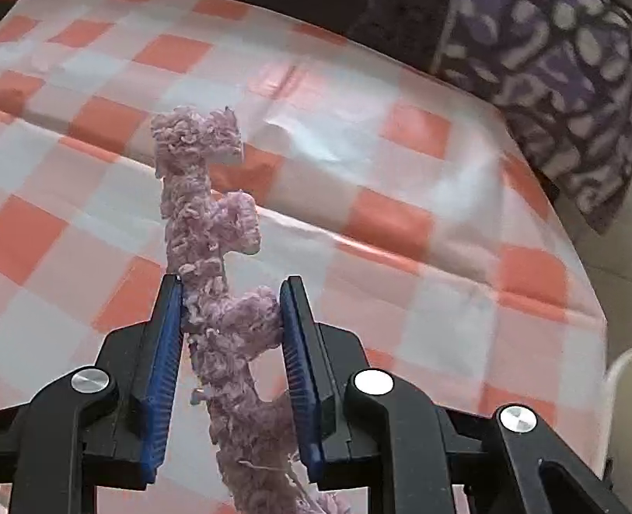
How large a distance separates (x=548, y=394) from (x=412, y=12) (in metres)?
0.366

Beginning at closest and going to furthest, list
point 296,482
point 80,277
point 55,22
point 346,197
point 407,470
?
point 407,470 → point 296,482 → point 80,277 → point 346,197 → point 55,22

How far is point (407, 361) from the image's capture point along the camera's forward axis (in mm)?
275

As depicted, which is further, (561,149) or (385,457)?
(561,149)

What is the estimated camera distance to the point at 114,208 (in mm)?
303

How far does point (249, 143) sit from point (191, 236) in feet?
0.751

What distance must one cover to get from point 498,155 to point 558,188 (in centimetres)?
14.1

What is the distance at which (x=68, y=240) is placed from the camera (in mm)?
286

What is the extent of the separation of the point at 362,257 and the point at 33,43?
1.265 ft

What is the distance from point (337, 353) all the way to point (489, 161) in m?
0.330

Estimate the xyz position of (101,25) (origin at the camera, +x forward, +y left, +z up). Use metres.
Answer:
(0.411, 0.215, 0.233)

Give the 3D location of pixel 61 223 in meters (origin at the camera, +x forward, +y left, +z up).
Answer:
(0.291, 0.170, 0.018)

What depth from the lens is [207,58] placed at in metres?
0.394

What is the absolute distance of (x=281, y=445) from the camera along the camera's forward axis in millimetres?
113

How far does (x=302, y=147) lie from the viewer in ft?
1.138

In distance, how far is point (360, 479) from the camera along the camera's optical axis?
2.90 inches

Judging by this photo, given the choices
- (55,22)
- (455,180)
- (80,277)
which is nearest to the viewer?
(80,277)

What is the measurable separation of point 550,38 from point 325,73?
238 mm

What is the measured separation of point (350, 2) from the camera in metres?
0.435

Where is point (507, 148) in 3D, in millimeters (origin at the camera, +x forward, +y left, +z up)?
(402, -175, 91)

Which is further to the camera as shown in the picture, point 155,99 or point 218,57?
point 218,57

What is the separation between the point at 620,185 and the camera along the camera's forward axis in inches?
18.24

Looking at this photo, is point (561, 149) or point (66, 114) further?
point (561, 149)
